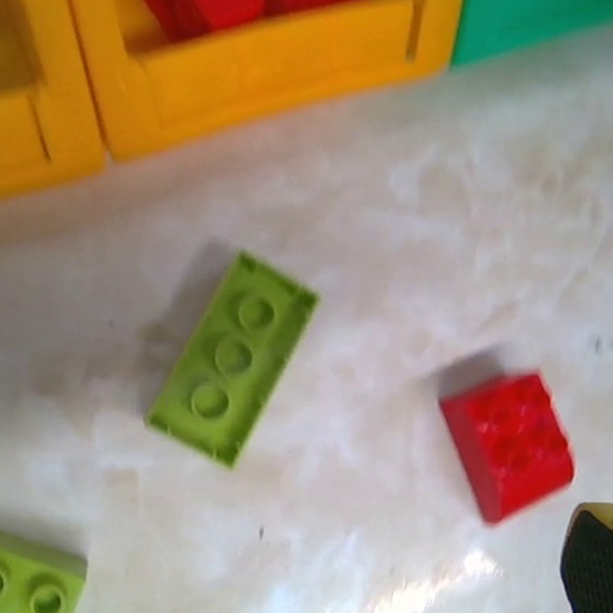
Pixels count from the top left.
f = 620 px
the red brick at (x=507, y=445) width across - 36 millimetres.
spatial distance the lime brick at (x=234, y=356) to the red brick at (x=507, y=445) - 97 millimetres.
